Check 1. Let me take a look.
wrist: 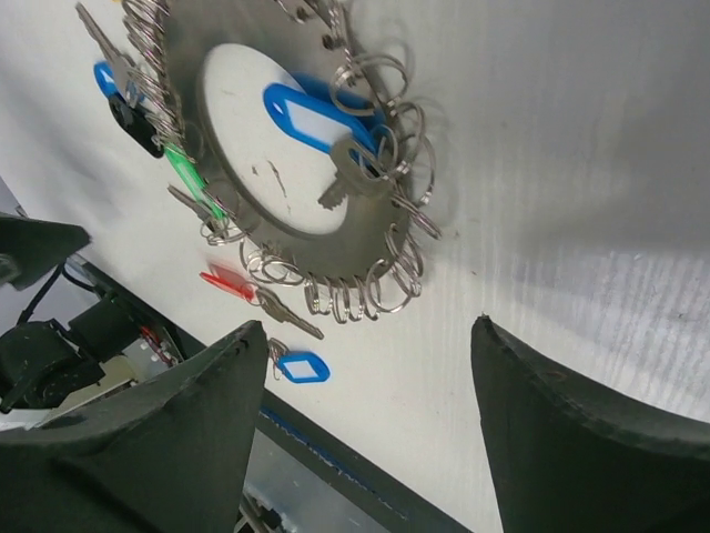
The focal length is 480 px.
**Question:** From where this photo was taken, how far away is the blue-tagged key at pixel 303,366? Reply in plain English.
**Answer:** 32.3 centimeters or so.

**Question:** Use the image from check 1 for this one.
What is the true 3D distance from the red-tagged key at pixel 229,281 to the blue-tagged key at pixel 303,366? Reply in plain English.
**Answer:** I'd say 7.8 centimeters.

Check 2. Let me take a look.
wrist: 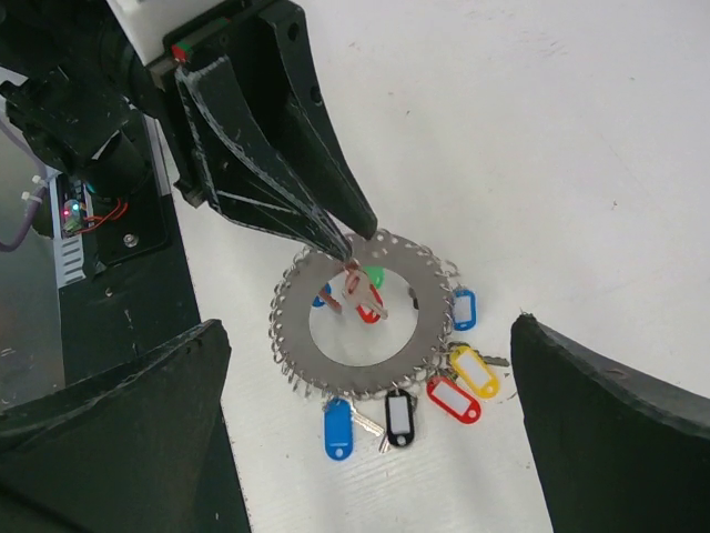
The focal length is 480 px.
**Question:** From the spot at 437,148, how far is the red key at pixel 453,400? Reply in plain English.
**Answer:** Roughly 26.3 centimeters in a straight line.

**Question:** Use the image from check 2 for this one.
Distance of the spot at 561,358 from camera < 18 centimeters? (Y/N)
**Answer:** Y.

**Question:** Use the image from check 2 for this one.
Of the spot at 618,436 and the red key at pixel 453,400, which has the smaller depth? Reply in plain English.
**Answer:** The spot at 618,436 is nearer the lens.

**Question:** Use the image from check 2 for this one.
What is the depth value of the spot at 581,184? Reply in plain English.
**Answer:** I'd say 46.9 centimeters.

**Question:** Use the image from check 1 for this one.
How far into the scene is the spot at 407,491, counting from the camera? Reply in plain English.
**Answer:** Its depth is about 34.8 centimeters.

